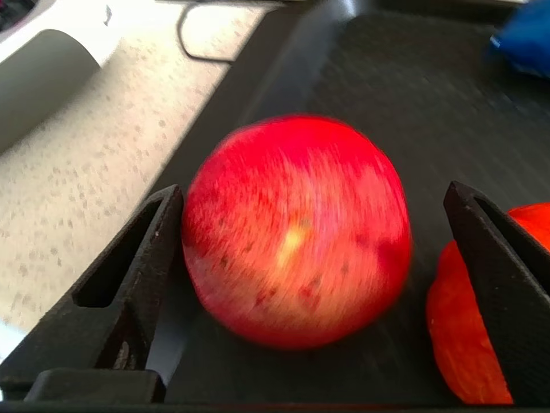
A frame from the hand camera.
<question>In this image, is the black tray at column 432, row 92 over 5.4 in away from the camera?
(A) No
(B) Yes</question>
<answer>B</answer>
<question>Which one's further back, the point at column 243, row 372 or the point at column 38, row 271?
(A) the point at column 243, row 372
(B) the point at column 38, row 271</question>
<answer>B</answer>
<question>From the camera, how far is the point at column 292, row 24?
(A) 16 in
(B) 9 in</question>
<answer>B</answer>
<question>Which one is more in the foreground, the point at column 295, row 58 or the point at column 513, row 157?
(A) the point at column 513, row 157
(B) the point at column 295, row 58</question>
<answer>A</answer>
